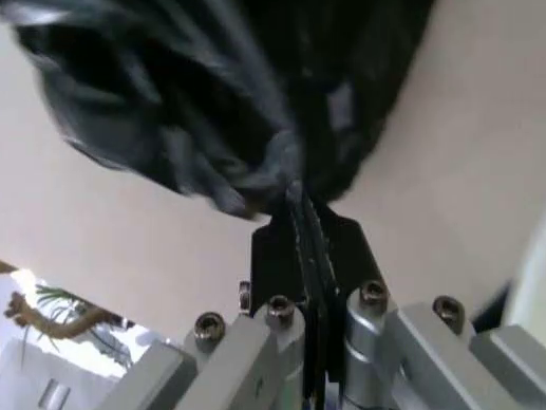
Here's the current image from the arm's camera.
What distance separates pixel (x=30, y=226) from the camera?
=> 60.3 centimetres
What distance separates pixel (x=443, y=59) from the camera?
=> 36.9 centimetres
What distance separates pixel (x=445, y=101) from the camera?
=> 39.1 centimetres
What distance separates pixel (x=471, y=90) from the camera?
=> 38.1 centimetres
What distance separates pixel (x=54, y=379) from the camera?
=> 113.2 centimetres
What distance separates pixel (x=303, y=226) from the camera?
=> 12.4 centimetres
